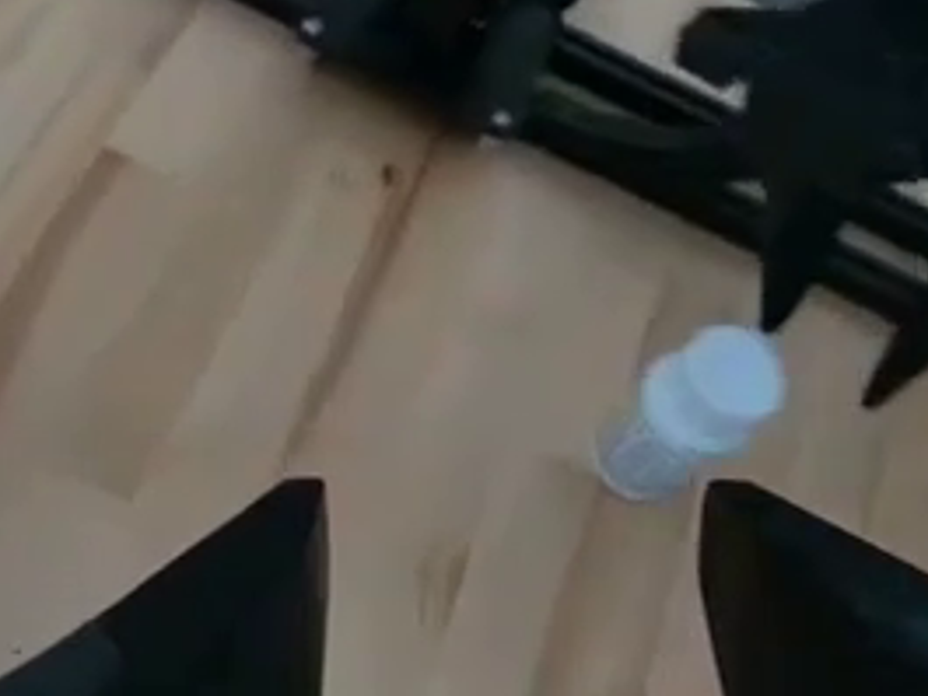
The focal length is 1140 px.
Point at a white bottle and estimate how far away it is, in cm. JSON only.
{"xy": [712, 386], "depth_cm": 45.7}
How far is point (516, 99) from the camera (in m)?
0.589
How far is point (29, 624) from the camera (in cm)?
43.3
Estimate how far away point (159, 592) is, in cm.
8.0
